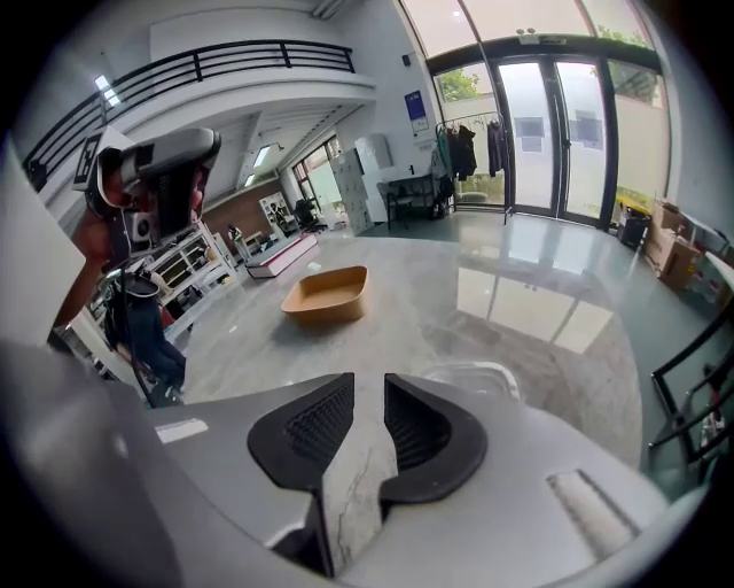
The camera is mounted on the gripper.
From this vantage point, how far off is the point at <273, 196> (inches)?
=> 201.3 inches
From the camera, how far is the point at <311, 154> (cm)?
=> 423.5 centimetres
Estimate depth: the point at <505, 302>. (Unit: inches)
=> 9.0 inches
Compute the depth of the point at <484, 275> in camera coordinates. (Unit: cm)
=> 29.1 centimetres
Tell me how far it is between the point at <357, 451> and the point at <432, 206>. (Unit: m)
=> 3.006 metres
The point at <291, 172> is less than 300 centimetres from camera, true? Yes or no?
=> No
